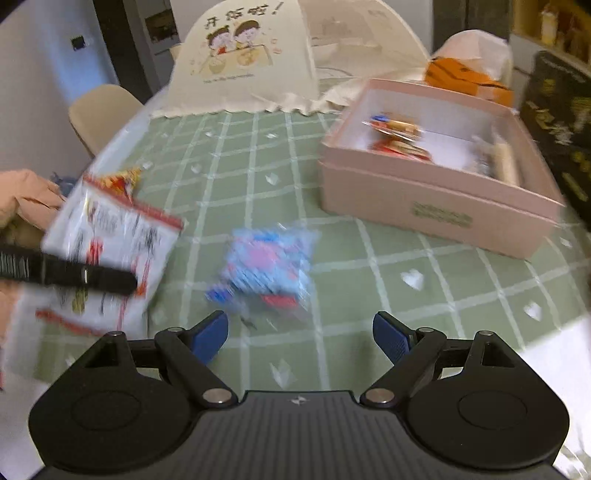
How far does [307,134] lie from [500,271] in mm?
277

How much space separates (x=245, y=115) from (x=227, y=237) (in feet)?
0.917

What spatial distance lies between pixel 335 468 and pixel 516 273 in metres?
0.226

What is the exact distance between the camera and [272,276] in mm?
190

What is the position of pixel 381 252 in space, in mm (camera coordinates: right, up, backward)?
(64, -2, -209)

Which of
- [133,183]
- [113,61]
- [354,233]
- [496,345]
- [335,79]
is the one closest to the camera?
[496,345]

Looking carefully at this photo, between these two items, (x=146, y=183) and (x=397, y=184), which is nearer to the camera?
(x=397, y=184)

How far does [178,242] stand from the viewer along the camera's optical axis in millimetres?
244

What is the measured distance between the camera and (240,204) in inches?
10.51

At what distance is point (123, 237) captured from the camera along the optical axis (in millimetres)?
153

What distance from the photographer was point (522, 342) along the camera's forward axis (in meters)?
0.142

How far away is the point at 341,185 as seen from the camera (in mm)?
214

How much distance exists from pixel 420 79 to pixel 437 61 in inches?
5.23

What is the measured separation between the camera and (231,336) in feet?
0.587

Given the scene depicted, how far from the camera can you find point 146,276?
16.5cm

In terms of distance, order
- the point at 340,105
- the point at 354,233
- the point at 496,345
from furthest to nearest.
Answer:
1. the point at 340,105
2. the point at 354,233
3. the point at 496,345

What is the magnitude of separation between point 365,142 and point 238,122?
21.5 cm

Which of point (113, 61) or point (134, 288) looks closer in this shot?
point (134, 288)

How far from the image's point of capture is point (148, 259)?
0.547ft

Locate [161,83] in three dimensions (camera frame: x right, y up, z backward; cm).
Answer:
(-206.2, 249.2, -323.0)

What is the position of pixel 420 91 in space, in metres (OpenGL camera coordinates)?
(0.154, 0.198, -0.282)

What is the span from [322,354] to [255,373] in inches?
1.73

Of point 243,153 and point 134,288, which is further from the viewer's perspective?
point 243,153
